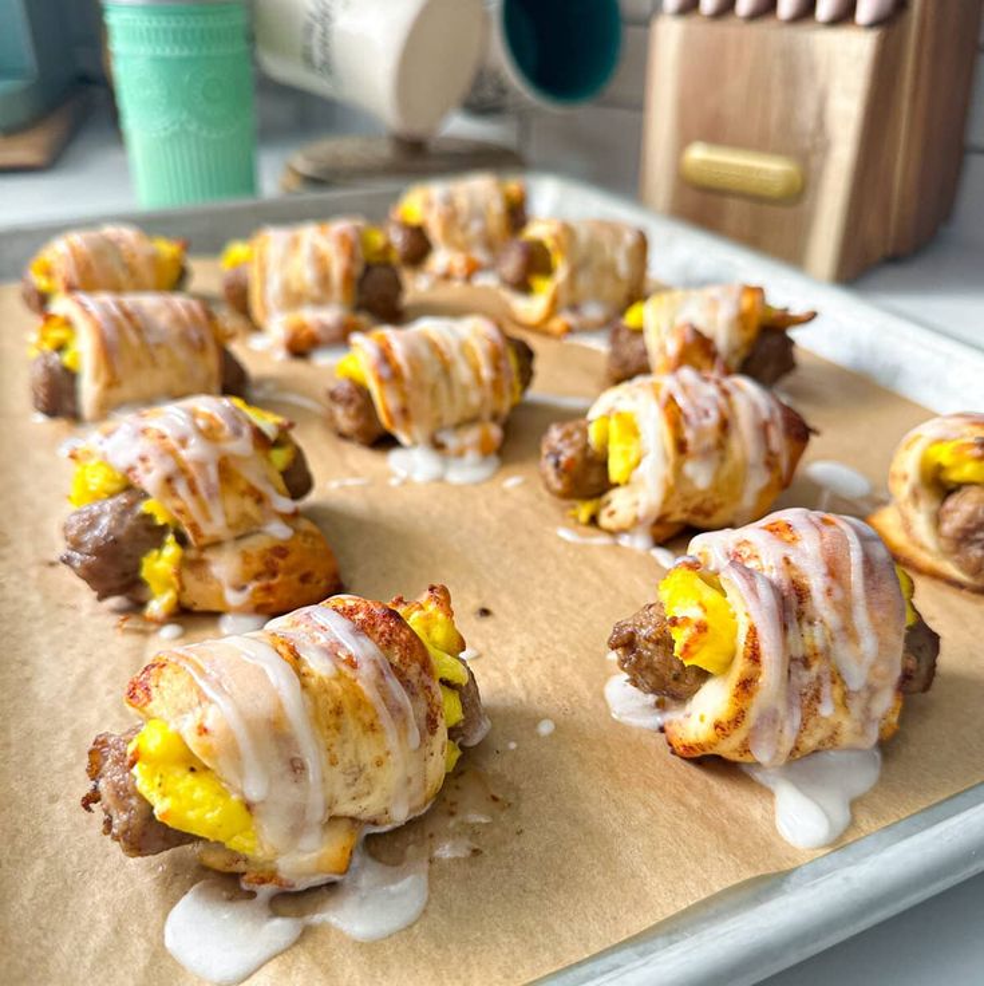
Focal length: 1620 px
<question>I'd like to know how much farther the spot at pixel [647, 567] is than the spot at pixel [291, 675] from where the camera is. Report lengths in inches. No need to be exact. Format: JSON</question>
<answer>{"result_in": 5}</answer>
<question>How do the crescent roll pastry at [292, 738] and the spot at pixel [462, 555] compare, which is closer to the camera? Format: JSON</question>
<answer>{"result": "crescent roll pastry at [292, 738]"}</answer>
<question>Camera distance of the spot at pixel [637, 559]? Report lengths in inches. No need to be exact. Format: JSON</question>
<answer>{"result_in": 18}</answer>
<question>How far is it from the spot at pixel [462, 555] over to the crescent roll pastry at [292, 738]? Report lengths in inches. No need to be exact. Format: JSON</question>
<answer>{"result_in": 5}</answer>
<question>need distance the spot at pixel [637, 559] to the spot at pixel [291, 675]
Report lengths in inches. No need to be exact. Format: JSON</question>
<answer>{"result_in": 6}</answer>
